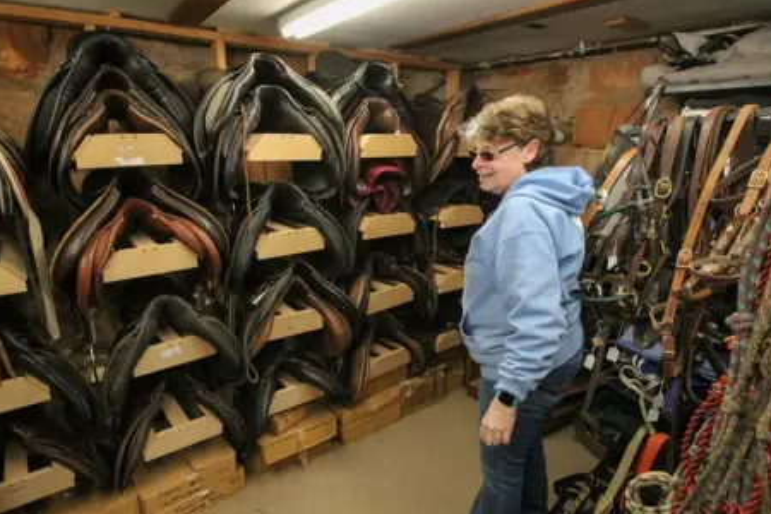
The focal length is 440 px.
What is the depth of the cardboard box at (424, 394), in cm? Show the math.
Endpoints: (400, 403), (443, 384)
Physical span ≈ 25.8 cm
Apparent span = √((443 − 400)² + (403 − 384)²) = 47 px
Distance = focal length × physical span ÷ apparent span = 440 × 25.8 ÷ 47 = 241.5 cm
